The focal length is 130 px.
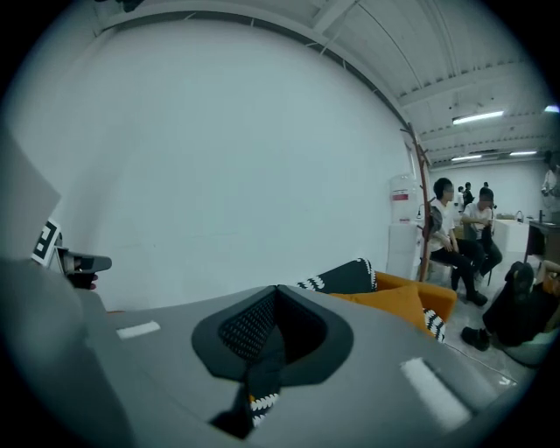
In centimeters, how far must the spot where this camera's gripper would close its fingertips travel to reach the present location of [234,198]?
45.2

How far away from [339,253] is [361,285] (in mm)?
280

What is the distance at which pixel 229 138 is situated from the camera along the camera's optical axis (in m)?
0.481

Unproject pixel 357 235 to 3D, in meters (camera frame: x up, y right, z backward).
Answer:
(-0.099, 0.542, -0.841)

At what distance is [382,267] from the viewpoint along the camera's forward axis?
1.073 metres

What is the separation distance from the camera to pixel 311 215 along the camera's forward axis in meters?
0.657

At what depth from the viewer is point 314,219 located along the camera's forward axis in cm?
66.8

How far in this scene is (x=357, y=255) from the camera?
33.43 inches

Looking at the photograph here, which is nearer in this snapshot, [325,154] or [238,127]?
[238,127]

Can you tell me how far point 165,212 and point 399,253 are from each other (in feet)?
5.668

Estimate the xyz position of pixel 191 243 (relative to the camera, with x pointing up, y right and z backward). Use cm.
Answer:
(-8.1, -32.6, -43.2)

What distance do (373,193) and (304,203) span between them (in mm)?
725

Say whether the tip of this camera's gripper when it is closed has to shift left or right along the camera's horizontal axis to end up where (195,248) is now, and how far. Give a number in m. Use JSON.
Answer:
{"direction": "left", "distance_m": 0.305}

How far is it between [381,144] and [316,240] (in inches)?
51.42

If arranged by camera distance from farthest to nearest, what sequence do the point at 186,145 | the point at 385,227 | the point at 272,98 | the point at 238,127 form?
the point at 385,227, the point at 272,98, the point at 238,127, the point at 186,145

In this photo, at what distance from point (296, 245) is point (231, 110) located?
2.293 feet

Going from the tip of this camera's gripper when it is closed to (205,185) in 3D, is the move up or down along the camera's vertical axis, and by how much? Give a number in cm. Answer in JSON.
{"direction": "up", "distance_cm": 19.1}

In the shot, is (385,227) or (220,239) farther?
(385,227)

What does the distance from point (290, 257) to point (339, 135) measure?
33.86 inches

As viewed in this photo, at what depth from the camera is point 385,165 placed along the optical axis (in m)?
1.080

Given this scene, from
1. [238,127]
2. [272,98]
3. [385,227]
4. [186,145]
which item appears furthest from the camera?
[385,227]

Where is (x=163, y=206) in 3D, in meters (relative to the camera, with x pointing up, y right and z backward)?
(0.056, -0.420, -0.386)

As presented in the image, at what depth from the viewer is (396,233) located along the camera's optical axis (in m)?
1.034

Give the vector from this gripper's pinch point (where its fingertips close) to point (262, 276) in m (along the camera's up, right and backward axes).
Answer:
(-0.185, -0.069, -0.444)

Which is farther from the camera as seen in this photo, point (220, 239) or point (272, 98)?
point (272, 98)

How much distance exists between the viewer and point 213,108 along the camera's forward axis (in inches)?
17.26

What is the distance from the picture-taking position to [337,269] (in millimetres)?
736
